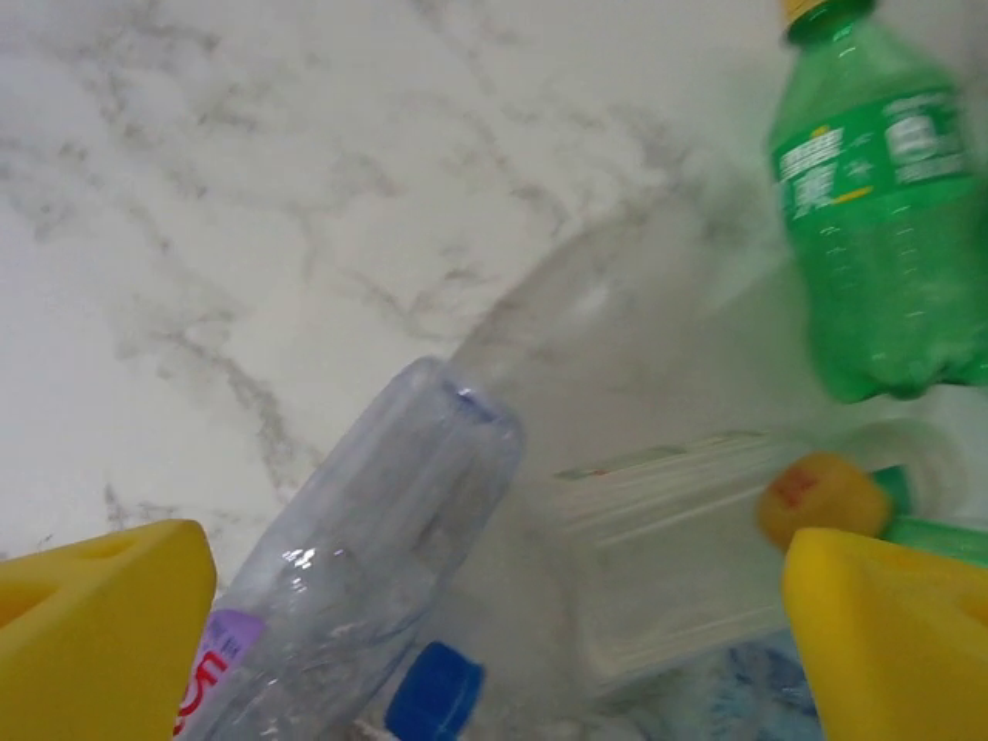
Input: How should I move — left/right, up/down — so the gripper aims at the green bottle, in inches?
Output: right 4.8 and up 0.6
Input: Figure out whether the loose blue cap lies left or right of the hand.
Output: left
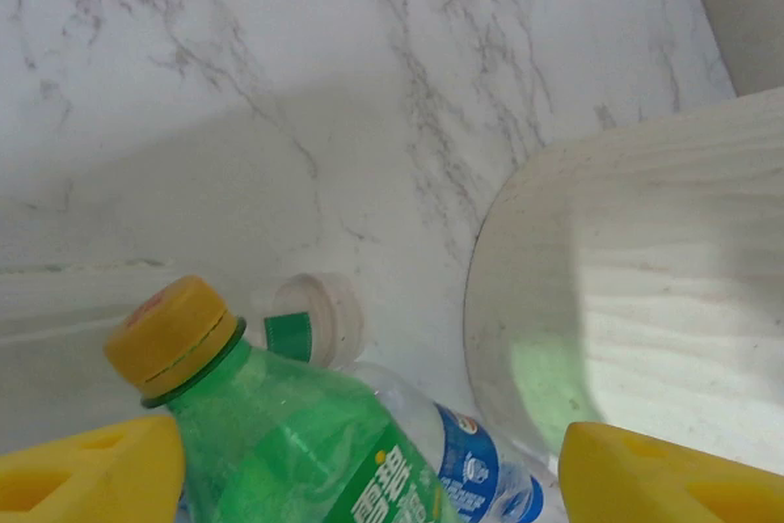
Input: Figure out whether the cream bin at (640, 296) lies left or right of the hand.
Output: right
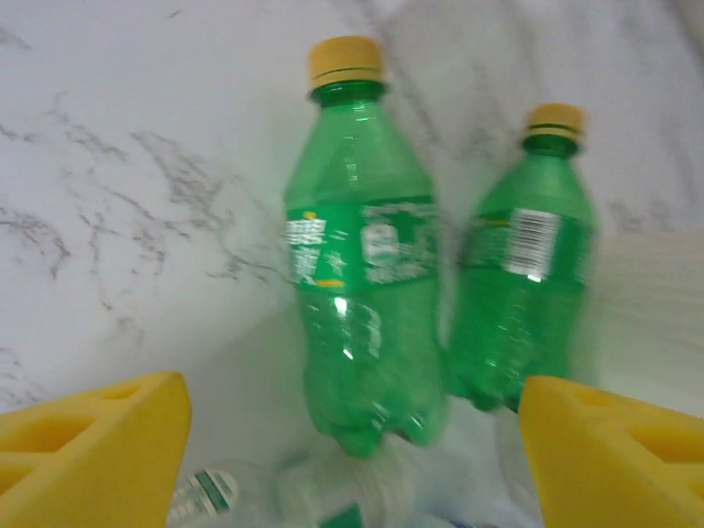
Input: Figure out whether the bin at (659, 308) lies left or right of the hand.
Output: right
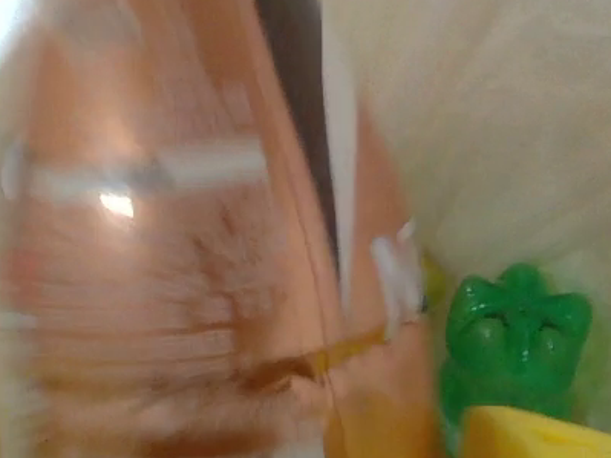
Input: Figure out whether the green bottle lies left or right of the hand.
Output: right
